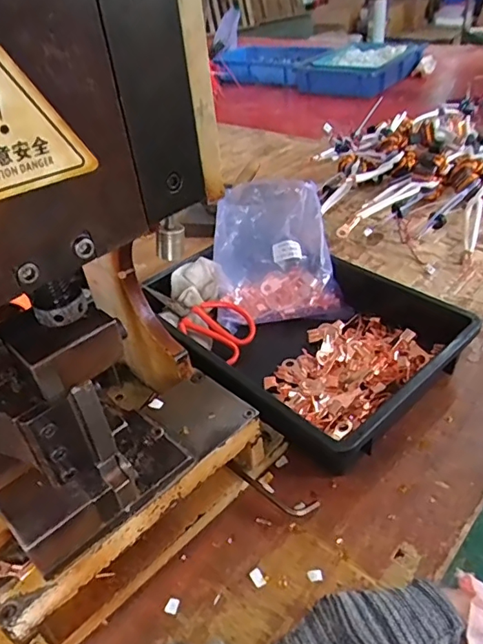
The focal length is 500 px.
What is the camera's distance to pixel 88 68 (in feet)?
0.79

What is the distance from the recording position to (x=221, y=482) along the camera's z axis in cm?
47.1

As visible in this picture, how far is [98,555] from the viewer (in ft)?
1.20

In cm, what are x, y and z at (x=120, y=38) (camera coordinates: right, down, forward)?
(-5.9, -13.7, 24.3)

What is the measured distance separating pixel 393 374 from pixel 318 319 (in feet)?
0.47

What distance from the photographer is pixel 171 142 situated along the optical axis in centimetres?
28.7

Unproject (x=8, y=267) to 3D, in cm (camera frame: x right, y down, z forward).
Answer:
(-11.6, -2.7, 25.0)

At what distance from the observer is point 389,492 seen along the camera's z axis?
0.46 metres

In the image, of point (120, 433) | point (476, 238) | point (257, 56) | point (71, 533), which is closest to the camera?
point (71, 533)

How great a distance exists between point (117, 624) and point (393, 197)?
0.69 metres

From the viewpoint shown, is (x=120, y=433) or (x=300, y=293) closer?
(x=120, y=433)

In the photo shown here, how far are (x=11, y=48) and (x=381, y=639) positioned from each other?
37.3 centimetres

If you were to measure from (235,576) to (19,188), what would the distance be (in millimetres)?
345

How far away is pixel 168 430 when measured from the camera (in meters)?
0.44

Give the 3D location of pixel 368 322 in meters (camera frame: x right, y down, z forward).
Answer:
(0.158, 0.000, 0.626)

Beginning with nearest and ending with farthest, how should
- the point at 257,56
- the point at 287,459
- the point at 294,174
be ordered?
the point at 287,459, the point at 294,174, the point at 257,56

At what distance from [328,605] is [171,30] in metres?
0.36

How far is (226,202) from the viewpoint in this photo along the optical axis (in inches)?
27.55

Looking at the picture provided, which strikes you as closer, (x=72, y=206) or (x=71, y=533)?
(x=72, y=206)

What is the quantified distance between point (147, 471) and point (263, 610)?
5.61 inches

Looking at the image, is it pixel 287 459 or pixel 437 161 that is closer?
pixel 287 459

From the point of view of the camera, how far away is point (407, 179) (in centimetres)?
82.6

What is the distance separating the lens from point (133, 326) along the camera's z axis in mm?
522
